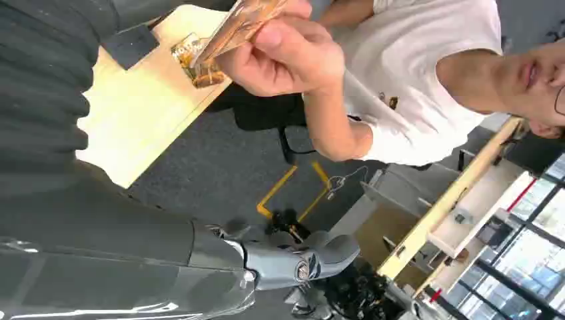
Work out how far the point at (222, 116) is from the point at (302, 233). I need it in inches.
around 43.8 in
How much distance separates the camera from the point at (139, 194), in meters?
around 1.422 m
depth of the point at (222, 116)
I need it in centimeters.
around 150.0 cm
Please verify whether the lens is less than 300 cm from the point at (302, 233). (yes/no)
yes
